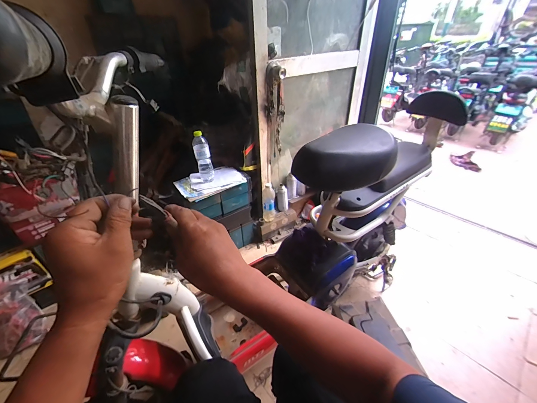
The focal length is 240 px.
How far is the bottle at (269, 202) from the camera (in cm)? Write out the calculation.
Edges: (268, 182), (269, 221)
Actual size ≈ 21.2 cm
Apparent size = √((269 − 268)² + (221 − 182)²) = 39 px
Depth = focal length × actual size ÷ apparent size = 240 × 21.2 ÷ 39 = 130.5 cm
